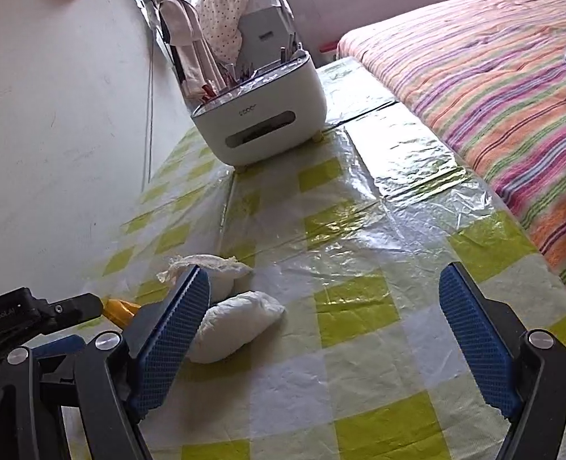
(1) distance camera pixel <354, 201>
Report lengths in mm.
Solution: about 350 mm
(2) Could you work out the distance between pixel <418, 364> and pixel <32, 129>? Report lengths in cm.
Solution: about 92.6 cm
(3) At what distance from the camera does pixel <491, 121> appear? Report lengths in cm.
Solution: about 33.6 cm
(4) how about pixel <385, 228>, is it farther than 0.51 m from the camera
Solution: no
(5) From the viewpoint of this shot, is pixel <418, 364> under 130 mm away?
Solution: no
